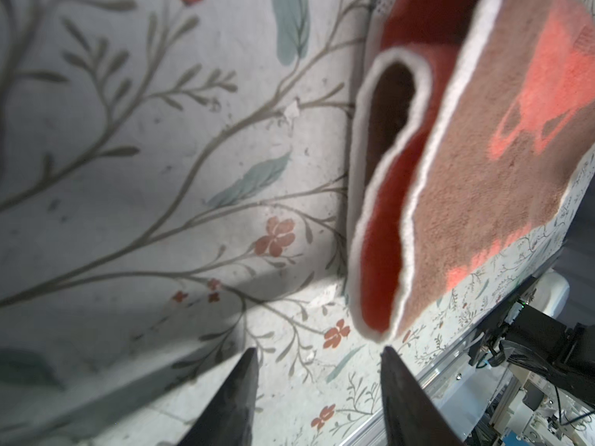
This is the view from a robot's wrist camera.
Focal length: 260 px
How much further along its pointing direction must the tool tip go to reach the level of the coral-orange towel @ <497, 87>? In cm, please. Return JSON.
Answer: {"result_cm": 4.3}
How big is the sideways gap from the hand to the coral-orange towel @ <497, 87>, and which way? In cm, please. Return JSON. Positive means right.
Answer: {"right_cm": 6.7}
